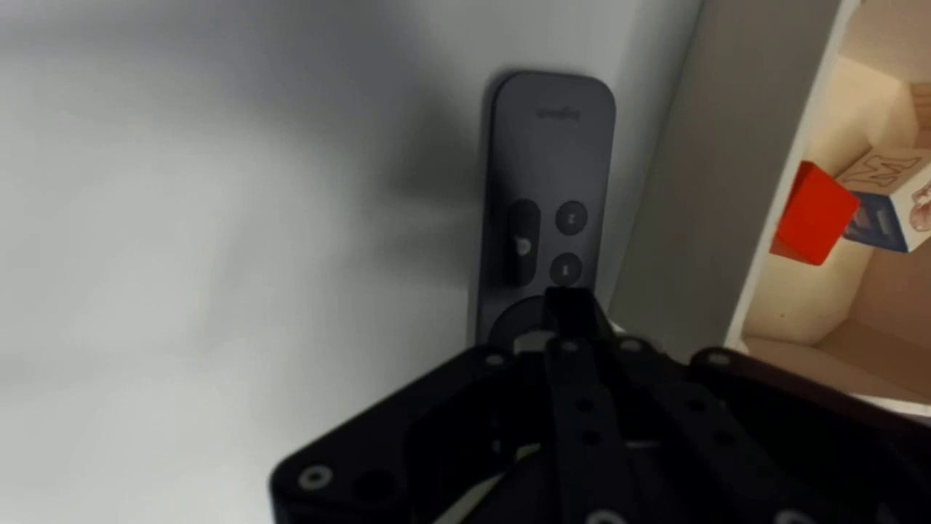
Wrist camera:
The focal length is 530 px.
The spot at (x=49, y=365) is 0.0 in above the tabletop.
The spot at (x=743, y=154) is 1.7 in above the tabletop.
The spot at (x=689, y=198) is 1.0 in above the tabletop.
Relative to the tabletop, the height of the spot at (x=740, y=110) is 1.4 in.
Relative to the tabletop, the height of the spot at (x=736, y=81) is 1.2 in.
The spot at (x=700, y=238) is 1.4 in above the tabletop.
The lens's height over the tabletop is 7.3 in.
